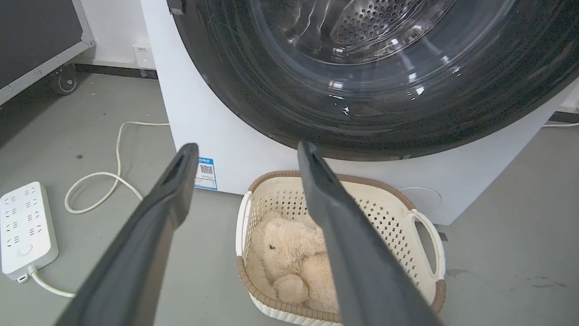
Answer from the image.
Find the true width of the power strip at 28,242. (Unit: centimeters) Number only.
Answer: 11.1
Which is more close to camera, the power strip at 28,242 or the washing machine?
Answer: washing machine
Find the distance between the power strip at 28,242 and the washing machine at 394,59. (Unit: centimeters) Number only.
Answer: 77.8
